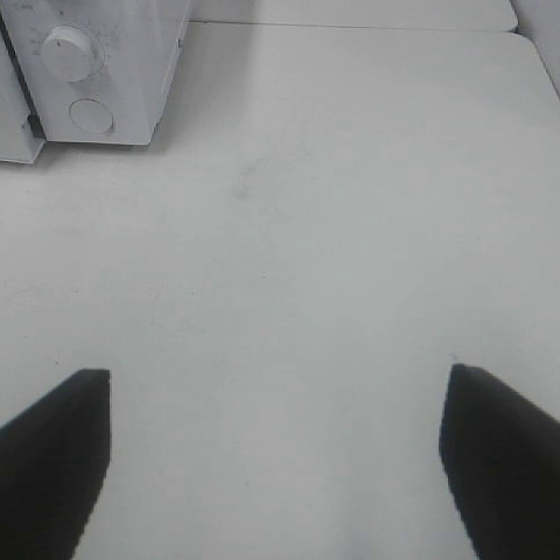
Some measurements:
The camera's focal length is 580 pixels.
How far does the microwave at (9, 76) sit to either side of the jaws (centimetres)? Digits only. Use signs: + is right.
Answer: -21
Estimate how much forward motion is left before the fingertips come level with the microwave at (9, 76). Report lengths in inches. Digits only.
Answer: 15
